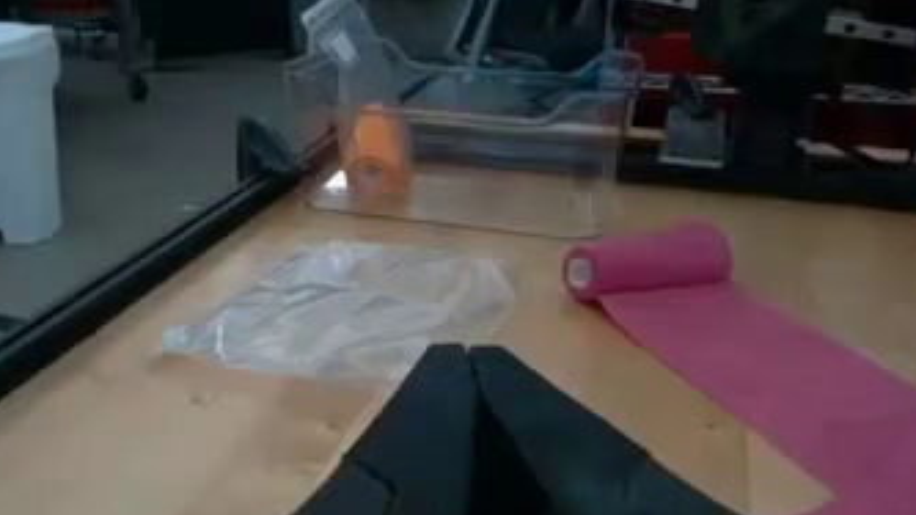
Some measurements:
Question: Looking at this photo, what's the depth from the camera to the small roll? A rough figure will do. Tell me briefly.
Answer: That's 0.53 meters.

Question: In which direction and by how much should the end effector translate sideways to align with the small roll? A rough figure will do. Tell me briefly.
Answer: Close to 0.15 meters to the right.

